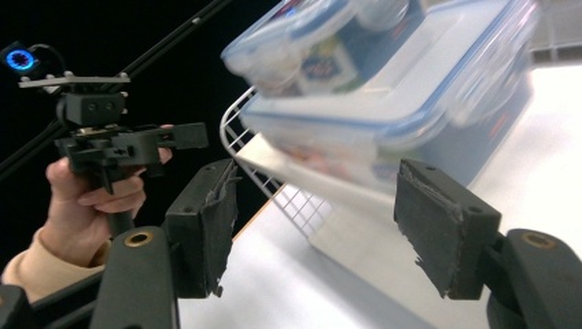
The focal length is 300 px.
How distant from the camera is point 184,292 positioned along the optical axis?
0.253 ft

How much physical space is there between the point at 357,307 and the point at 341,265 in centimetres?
6.8

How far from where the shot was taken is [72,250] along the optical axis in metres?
0.330

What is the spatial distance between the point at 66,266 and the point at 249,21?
3.502 ft

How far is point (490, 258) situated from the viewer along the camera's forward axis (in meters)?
0.063

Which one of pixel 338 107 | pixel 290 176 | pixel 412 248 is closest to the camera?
pixel 338 107

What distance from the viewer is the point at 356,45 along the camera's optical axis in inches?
5.97

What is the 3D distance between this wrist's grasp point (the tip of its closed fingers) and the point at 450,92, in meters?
0.077

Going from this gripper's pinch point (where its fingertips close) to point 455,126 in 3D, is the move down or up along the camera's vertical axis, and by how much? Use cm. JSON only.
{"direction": "up", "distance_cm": 2.6}

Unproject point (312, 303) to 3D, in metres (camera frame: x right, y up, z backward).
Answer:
(0.031, -0.190, -0.408)

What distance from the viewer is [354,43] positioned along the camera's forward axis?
0.151 m

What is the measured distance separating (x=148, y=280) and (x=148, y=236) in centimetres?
1.4

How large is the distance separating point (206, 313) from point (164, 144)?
34.4cm

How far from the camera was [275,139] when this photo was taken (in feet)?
0.820

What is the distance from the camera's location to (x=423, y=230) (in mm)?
83

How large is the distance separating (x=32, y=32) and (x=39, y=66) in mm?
97

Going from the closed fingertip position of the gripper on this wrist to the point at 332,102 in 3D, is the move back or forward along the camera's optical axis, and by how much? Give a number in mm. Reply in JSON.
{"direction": "forward", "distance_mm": 61}

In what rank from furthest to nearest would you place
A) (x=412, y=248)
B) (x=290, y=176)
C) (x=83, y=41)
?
(x=83, y=41) → (x=412, y=248) → (x=290, y=176)

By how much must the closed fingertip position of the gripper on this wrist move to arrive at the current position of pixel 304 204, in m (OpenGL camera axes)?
(0.016, -0.061, -0.408)

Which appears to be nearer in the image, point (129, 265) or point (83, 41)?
point (129, 265)

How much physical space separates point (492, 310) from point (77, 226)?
1.231 feet

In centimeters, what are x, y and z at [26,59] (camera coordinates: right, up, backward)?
(-76.4, 30.8, -86.0)

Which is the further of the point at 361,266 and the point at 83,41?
the point at 83,41

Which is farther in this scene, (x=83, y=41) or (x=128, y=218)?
(x=83, y=41)

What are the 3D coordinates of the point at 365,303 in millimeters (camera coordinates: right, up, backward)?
(94, -171, -365)

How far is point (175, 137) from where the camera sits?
0.973 feet

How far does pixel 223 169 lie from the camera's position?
0.314 ft
